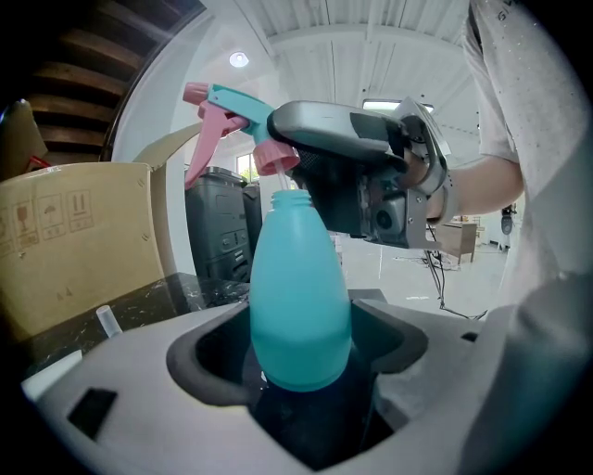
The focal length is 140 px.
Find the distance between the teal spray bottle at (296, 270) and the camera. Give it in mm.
It's about 86mm away.
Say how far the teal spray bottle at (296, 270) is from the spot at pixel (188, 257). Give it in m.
About 0.68m apart.
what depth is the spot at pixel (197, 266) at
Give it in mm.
About 742mm from the camera.
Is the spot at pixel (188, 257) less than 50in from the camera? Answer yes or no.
Yes
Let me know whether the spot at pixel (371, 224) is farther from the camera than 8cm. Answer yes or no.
Yes
